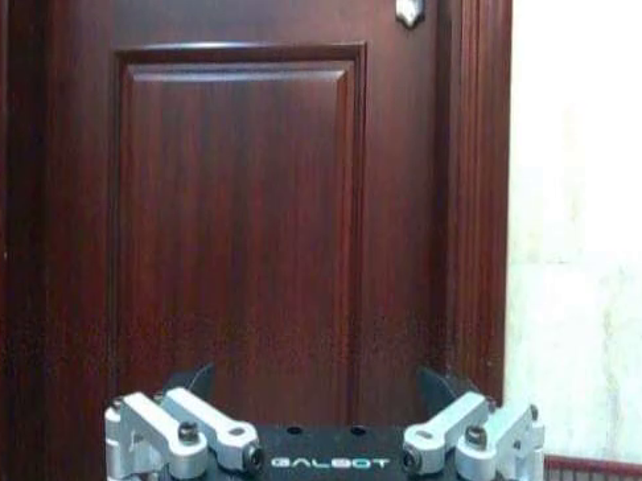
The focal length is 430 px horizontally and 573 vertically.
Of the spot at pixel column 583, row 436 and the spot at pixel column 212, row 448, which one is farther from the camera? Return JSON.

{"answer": "spot at pixel column 583, row 436"}

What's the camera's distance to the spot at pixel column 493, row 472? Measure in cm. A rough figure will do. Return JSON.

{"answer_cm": 13}

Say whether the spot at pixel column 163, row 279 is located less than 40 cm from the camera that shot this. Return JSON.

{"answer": false}

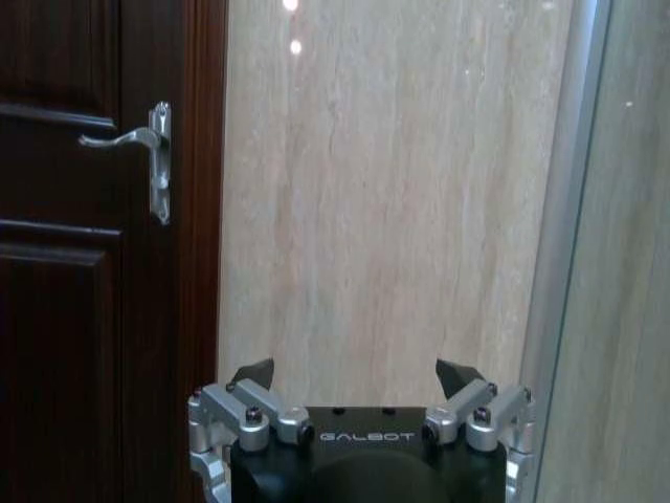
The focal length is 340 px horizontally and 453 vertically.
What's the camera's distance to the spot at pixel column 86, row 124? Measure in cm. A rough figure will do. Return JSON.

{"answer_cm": 56}

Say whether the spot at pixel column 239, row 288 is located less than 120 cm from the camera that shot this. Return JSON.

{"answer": true}

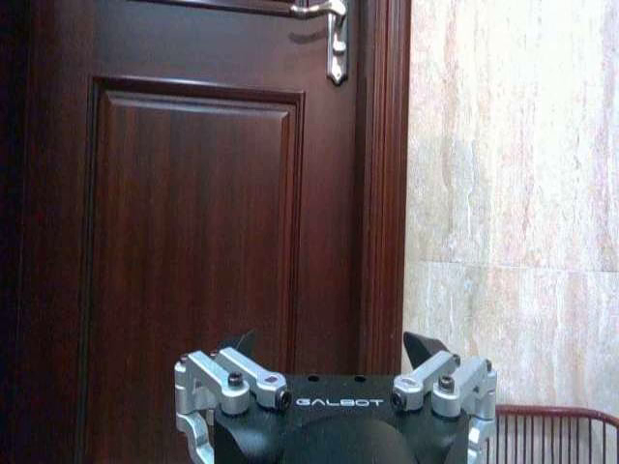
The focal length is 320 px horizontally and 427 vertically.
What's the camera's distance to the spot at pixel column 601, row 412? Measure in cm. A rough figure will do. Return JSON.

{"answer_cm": 62}

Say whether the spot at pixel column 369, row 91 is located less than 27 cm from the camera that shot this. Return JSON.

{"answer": false}

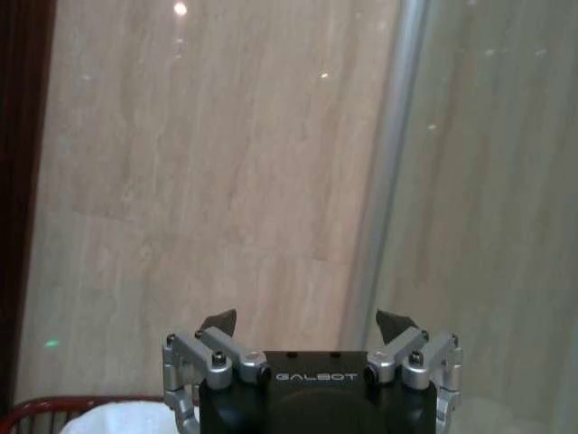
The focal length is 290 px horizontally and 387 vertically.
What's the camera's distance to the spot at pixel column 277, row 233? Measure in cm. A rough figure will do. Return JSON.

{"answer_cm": 52}

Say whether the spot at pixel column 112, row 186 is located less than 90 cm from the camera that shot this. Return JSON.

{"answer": true}

